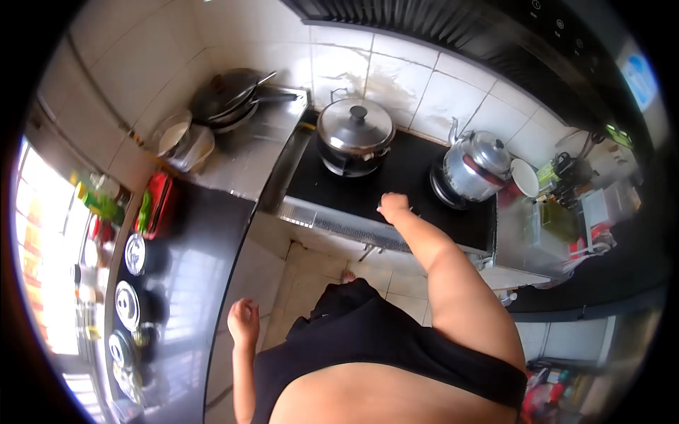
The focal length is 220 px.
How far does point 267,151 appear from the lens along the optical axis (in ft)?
2.339

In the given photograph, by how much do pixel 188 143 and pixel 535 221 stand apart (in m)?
1.375

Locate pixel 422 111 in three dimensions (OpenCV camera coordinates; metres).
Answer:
(0.273, -0.351, 0.714)

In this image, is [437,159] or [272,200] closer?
[437,159]

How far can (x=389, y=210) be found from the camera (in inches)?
23.04

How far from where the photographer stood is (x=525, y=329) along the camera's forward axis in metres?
1.092

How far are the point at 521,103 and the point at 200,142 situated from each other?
1.110m

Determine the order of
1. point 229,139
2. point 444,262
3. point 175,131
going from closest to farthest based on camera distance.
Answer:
point 444,262 < point 175,131 < point 229,139

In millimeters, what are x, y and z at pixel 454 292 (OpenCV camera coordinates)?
(150, 122, 264)

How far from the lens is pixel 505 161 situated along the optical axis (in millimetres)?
524

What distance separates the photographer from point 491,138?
0.543m

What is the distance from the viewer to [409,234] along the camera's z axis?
18.96 inches

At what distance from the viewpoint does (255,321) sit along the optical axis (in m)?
0.405

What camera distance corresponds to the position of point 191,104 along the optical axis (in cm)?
61.1

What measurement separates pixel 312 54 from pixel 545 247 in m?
1.167

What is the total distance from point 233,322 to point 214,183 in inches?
19.25

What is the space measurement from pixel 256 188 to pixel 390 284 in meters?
1.045

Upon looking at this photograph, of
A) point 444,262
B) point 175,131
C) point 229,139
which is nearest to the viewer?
point 444,262

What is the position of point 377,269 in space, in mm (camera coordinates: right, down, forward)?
(185, 399, 1317)

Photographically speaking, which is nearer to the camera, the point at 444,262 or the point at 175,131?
the point at 444,262

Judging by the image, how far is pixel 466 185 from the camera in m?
0.616

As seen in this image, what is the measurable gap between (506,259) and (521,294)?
73.3cm
